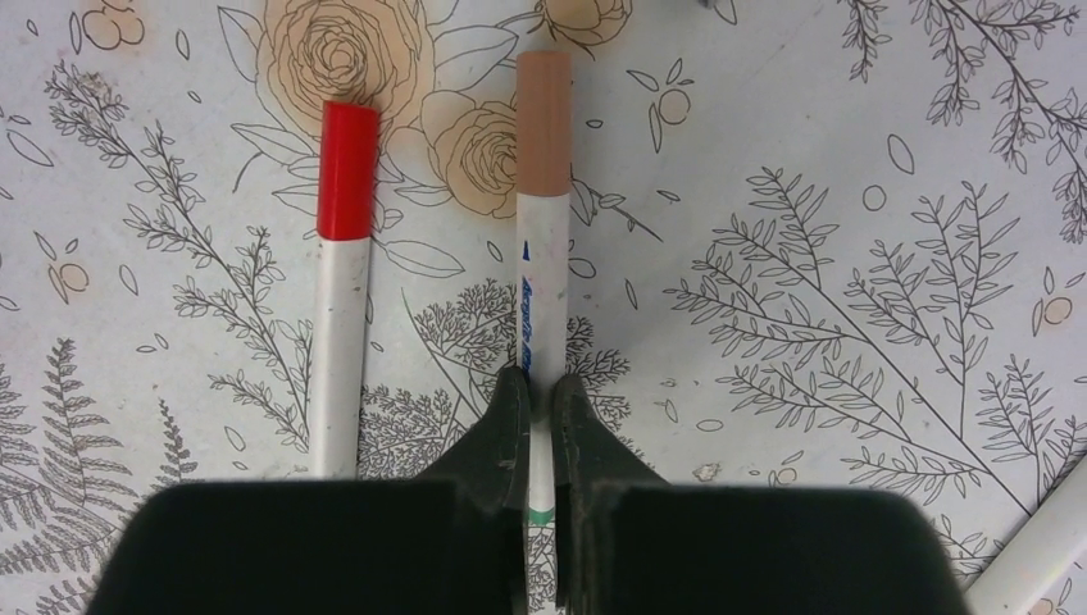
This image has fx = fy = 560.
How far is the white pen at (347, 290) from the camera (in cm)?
12.6
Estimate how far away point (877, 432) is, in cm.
15.9
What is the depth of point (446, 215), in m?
0.14
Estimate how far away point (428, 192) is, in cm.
13.6
